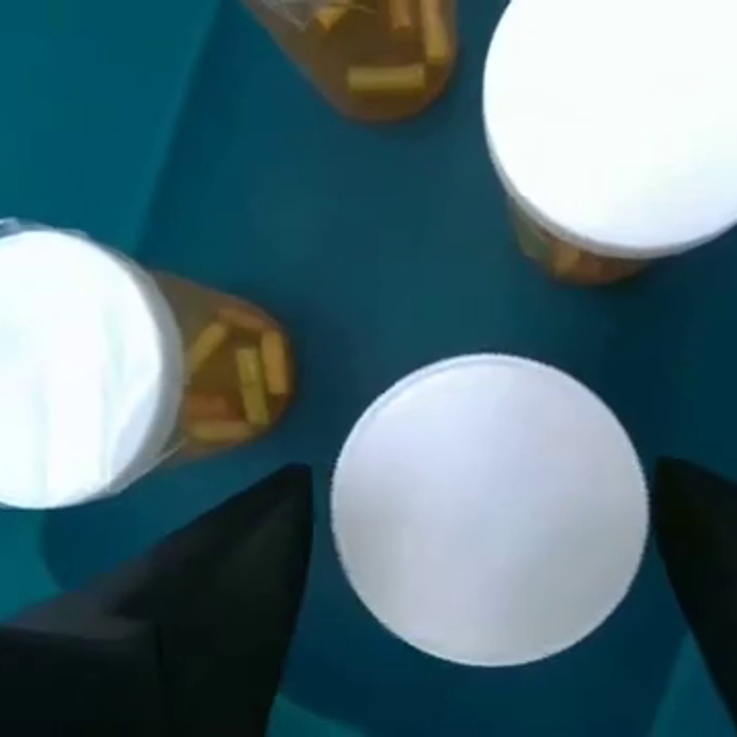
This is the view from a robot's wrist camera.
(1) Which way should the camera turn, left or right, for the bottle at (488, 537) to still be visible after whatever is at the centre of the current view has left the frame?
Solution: right
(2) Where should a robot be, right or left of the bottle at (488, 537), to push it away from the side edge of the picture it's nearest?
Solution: right
